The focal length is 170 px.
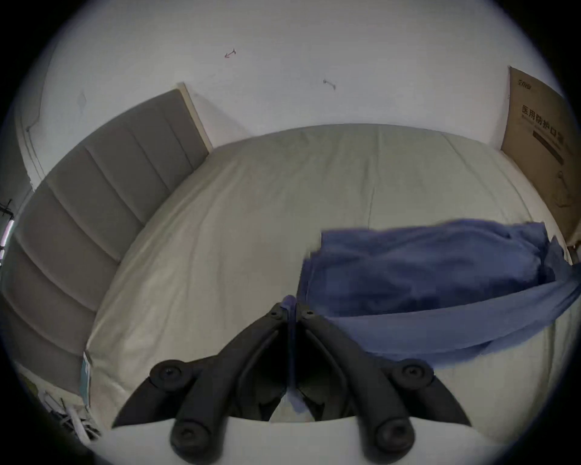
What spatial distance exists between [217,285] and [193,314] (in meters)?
0.056

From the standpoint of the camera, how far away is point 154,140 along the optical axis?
1.356 ft

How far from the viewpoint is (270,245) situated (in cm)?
25.0

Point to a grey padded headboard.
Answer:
(103,202)

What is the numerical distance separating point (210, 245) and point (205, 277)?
6.5 cm

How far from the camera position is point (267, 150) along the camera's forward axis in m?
0.500

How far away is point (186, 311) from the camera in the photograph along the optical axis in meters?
0.204

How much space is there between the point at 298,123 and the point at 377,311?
700 millimetres

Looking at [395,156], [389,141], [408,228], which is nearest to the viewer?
[408,228]

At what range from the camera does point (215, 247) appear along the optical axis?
272mm

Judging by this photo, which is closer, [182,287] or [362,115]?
[182,287]

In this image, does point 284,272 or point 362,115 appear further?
point 362,115

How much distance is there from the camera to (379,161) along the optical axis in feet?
1.104

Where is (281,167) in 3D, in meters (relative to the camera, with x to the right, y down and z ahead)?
(-0.022, -0.161, 0.401)

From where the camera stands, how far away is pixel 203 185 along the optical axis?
17.90 inches

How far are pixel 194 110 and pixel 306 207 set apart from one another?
749 millimetres

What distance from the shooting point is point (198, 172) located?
1.825 feet

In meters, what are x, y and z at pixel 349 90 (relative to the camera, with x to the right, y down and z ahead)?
(0.216, -0.521, 0.459)
